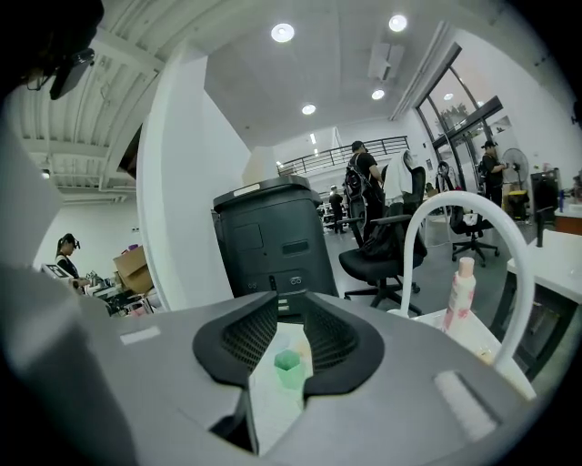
### Could you estimate how far the spot at (265, 150) is from the camera?
A. 2.8 ft
B. 1.4 ft
C. 5.6 ft
D. 0.7 ft
C.

### Could you estimate how far the spot at (360, 113) is from the camera?
A. 31.2 ft
B. 14.5 ft
C. 6.7 ft
B.

### Could you estimate how far the spot at (326, 283) is from the camera?
A. 3.8 ft
B. 2.1 ft
B.

### Could you estimate how far the spot at (296, 144) is from the camera?
A. 18.6 ft
B. 30.2 ft
C. 11.4 ft
A.

### Could you estimate how far the spot at (317, 217) is from the camera?
A. 3.6 ft
B. 2.2 ft
B.

### Could you estimate how far the spot at (271, 154) is from the camera?
A. 5.8 ft
B. 11.5 ft
A.

